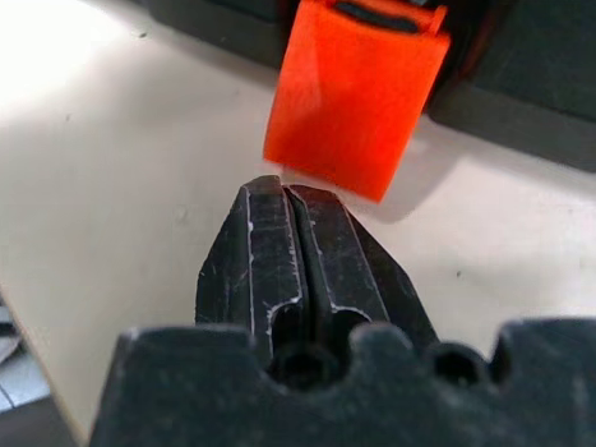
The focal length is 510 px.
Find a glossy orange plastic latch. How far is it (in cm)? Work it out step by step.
Pixel: (357, 78)
Edges: (284, 57), (422, 108)
Apparent size = sqrt((422 - 284)^2 + (108 - 57)^2) = 147 px
True size ≈ 2.8 cm
Depth = focal length * true size / apparent size = 510 * 2.8 / 147 = 9.7 cm
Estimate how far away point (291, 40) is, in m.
0.096
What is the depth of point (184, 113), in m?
0.134
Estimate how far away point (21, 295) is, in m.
0.121
